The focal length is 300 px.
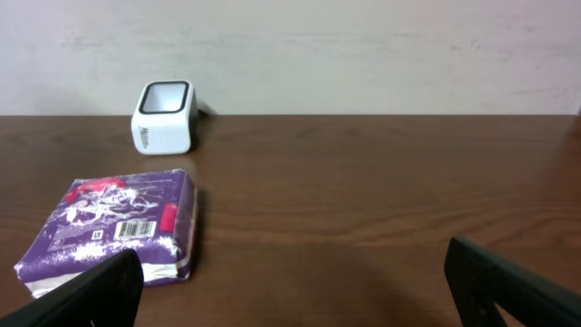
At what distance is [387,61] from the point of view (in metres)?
0.551

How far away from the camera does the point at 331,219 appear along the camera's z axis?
0.346 m

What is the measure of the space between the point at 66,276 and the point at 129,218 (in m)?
0.063

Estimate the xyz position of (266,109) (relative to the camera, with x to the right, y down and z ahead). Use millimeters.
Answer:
(-49, -109, 606)

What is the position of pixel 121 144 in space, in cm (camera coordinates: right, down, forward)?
(-29.0, -3.3, 51.0)

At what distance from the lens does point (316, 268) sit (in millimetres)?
289

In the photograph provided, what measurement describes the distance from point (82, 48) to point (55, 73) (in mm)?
87

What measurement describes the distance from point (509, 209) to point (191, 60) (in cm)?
54.8

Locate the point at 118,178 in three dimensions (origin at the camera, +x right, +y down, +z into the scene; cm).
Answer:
(-18.5, 1.6, 32.0)

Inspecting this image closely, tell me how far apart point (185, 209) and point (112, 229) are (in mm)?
65

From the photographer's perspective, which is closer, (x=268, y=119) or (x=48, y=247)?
(x=48, y=247)

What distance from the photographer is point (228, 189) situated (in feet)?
1.307

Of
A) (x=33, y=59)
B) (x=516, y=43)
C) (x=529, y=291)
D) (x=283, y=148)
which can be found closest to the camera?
(x=529, y=291)

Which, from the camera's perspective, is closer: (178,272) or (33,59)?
(178,272)

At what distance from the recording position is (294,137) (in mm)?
522

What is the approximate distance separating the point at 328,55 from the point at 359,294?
1.381 ft

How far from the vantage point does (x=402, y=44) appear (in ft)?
1.750

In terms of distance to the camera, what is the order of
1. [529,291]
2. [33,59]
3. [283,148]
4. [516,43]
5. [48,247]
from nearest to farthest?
[529,291] → [48,247] → [283,148] → [516,43] → [33,59]

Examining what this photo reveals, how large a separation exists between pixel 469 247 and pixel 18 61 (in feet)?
2.575

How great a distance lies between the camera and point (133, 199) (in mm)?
289

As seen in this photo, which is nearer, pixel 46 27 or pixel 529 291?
pixel 529 291

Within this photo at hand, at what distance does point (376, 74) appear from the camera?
56.3cm

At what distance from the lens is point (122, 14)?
0.520 m
